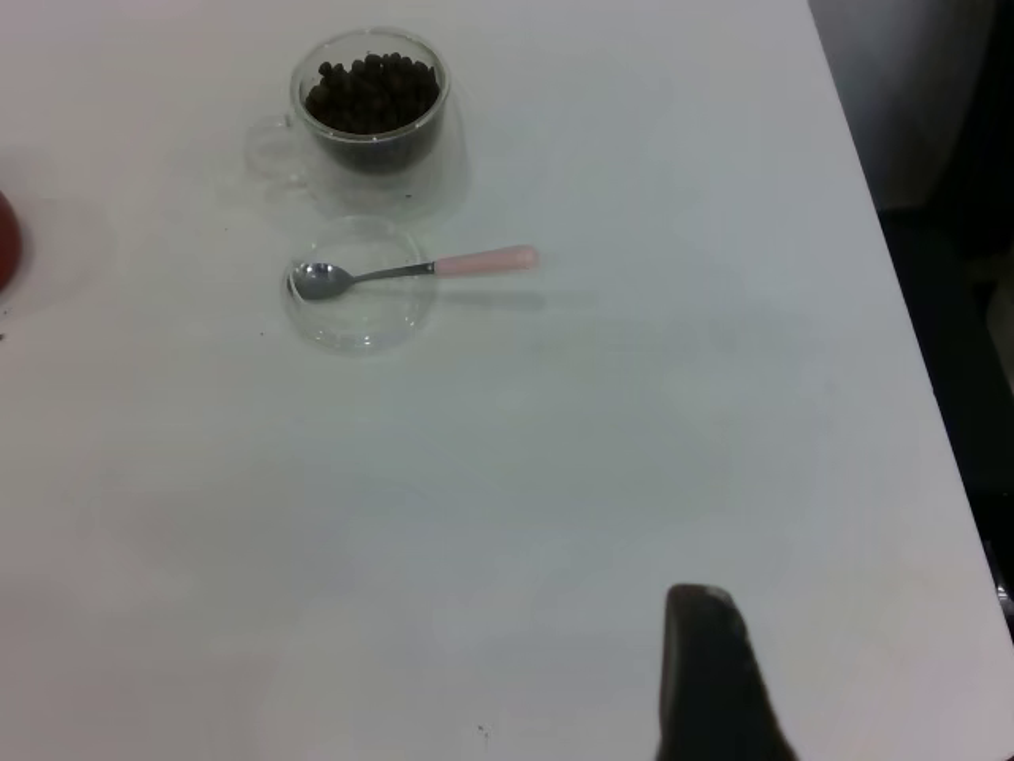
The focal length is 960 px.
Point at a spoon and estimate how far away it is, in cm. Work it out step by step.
Position in the image: (319, 281)
Opposite edges: (290, 284), (538, 261)
Apparent size = sqrt((538 - 290)^2 + (284 - 261)^2) = 249 px
Real size: about 14.4 cm
Distance = focal length * real size / apparent size = 960 * 14.4 / 249 = 55.5 cm
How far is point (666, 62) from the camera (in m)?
0.640
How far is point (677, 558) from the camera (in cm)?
47.7
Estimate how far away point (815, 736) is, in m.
0.436
